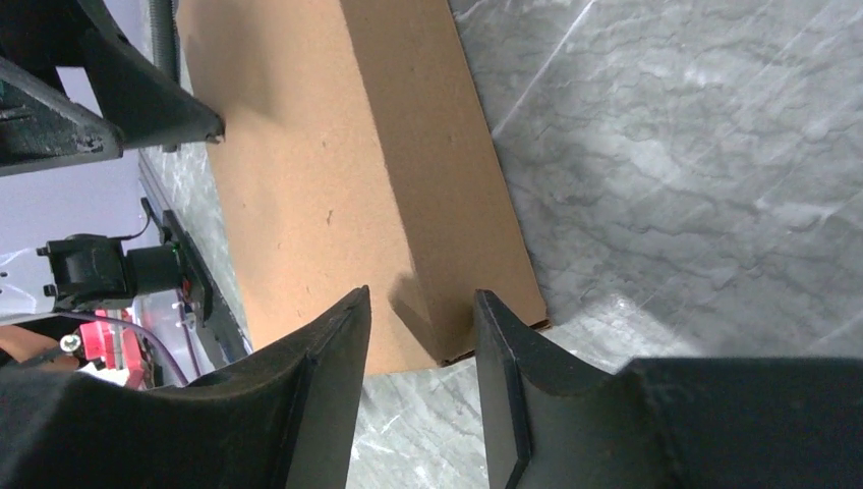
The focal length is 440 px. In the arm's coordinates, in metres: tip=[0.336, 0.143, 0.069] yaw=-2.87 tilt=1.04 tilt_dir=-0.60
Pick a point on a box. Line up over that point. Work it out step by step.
Box: pixel (363, 196)
Going straight down, the gripper lands at: (422, 297)
Offset right in the image ≈ -0.026 m
Offset up in the image ≈ 0.033 m
Image right, in the arm's axes = (cos(yaw), sin(yaw)) = (cos(-2.87), sin(-2.87)) = (-0.963, -0.268)
Image up, in the arm's axes = (-sin(yaw), cos(yaw)) = (0.268, -0.963)
Move = offset right · image right + offset up · image up = -0.026 · (-0.963, -0.268) + 0.033 · (0.268, -0.963) = (0.034, -0.025) m
Target = tip + move = (0.336, 0.143) + (0.034, -0.025) = (0.370, 0.118) m
Distance to move = √(0.034² + (-0.025)²) = 0.042 m
Already lined up (within 0.02 m)? 0.042 ≥ 0.02, so no
